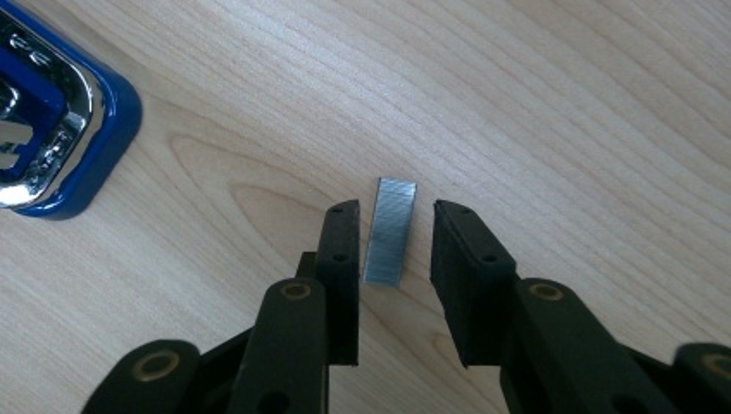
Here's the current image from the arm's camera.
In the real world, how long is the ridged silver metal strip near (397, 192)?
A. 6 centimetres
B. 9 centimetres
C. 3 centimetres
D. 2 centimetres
C.
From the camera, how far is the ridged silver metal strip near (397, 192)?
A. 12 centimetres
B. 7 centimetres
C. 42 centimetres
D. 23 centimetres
A.
